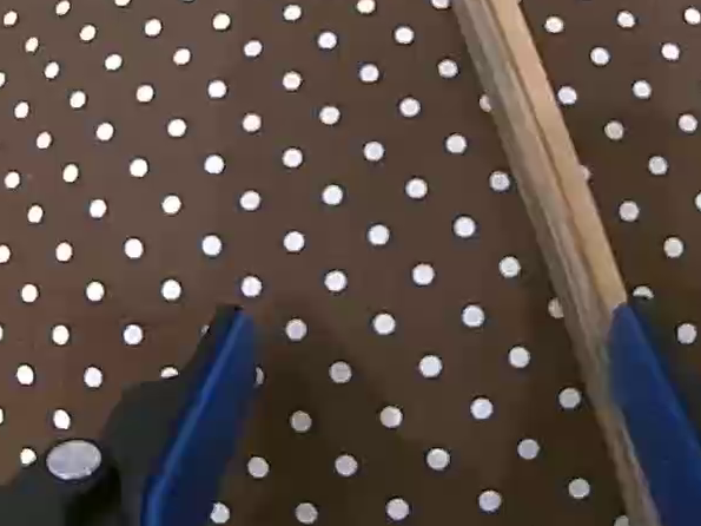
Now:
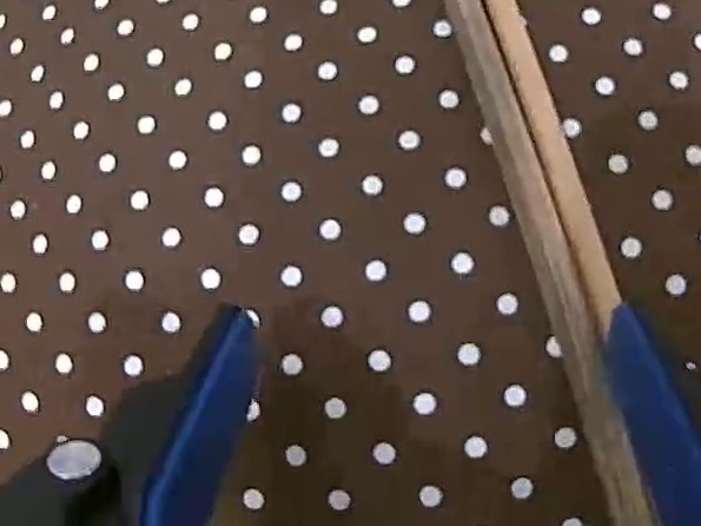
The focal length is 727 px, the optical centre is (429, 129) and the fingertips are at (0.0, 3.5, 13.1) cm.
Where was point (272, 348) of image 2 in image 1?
[276, 316]
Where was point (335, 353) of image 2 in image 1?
[339, 317]
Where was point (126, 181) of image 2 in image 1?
[124, 149]
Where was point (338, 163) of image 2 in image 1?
[339, 130]
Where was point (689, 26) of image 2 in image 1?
[679, 1]
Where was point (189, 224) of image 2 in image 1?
[189, 191]
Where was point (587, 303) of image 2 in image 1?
[587, 273]
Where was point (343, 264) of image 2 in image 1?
[345, 229]
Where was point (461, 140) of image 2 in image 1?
[460, 108]
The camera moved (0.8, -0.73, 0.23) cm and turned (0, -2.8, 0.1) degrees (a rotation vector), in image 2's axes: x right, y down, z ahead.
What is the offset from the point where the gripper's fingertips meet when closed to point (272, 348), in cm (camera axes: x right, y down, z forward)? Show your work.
Same point in image 1: (276, 316)
Lens distortion: small
Corrected for the turn = (276, 316) rotated by (0, 2.8, -0.1) degrees = (313, 315)
Parallax in x = 313 - 272 = 41 px
Pixels from centre = 313 - 429 = -116 px
Depth = (focal length * move right - pixels from centre * move ahead) / parallax = (727 * 0.8 - (-116) * 0.23) / 41 = (581.6 - (-26.68)) / 41 = 608.28 / 41 = 14.8 cm
Right of the camera ~ -3.4 cm
Down from the camera ~ 4.7 cm
From the fingertips = (right, down, depth) - fingertips = (-3.4, 4.7, 14.8) - (0.0, 3.5, 13.1) = (-3.4, 1.2, 1.7) cm
Between the fingers? maybe
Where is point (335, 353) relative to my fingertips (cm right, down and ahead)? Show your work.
Same point in image 1: (339, 317)
Lens distortion: small
Corrected for the turn = (339, 317) rotated by (0, 2.8, -0.1) degrees = (375, 316)
Parallax in x = 375 - 335 = 40 px
Pixels from centre = 375 - 429 = -54 px
Depth = (focal length * move right - pixels from centre * move ahead) / parallax = (727 * 0.8 - (-54) * 0.23) / 40 = (581.6 - (-12.42)) / 40 = 594.02 / 40 = 14.9 cm
Right of the camera ~ -2.0 cm
Down from the camera ~ 4.7 cm
From the fingertips = (right, down, depth) - fingertips = (-2.0, 4.7, 14.9) - (0.0, 3.5, 13.1) = (-2.0, 1.2, 1.8) cm
Between the fingers? maybe
